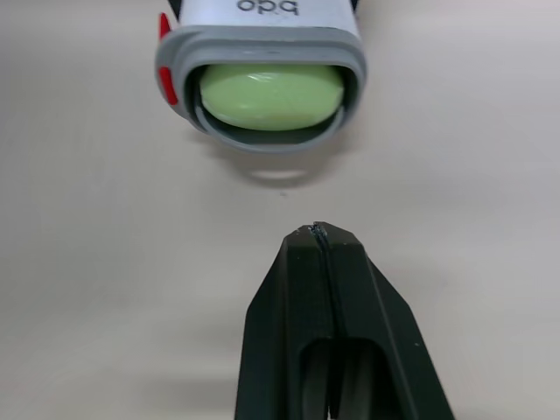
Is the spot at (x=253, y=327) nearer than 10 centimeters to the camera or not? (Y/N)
Y
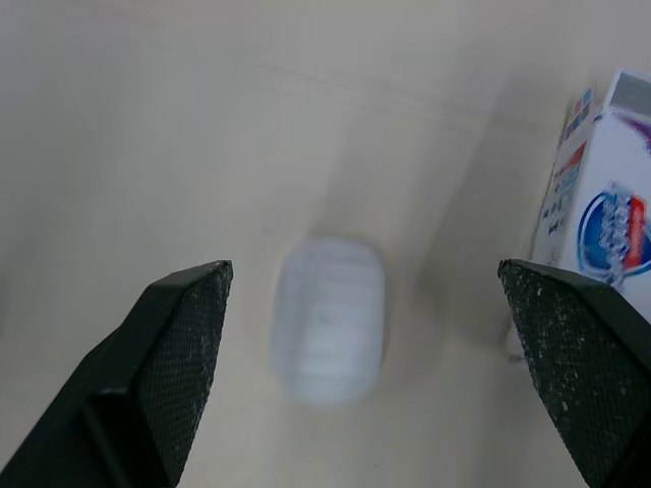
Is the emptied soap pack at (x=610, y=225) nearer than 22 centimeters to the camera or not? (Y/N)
Y
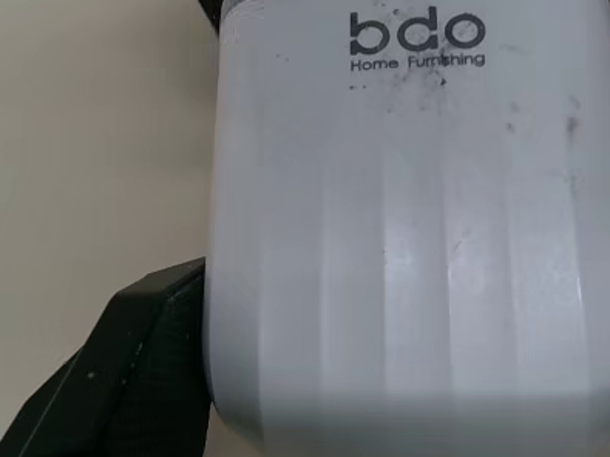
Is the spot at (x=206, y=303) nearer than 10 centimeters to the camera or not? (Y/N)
Y
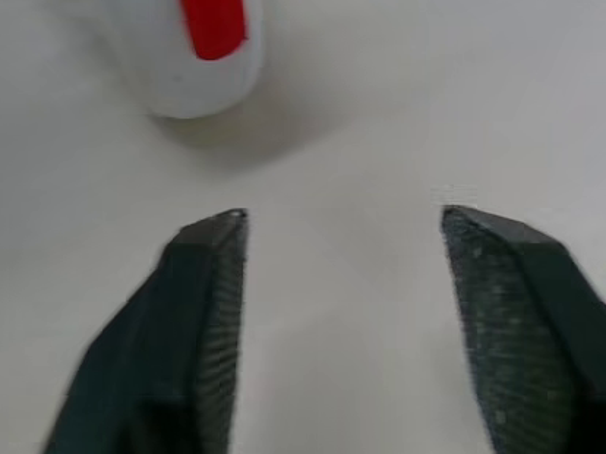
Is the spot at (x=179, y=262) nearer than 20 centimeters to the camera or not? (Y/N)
Y
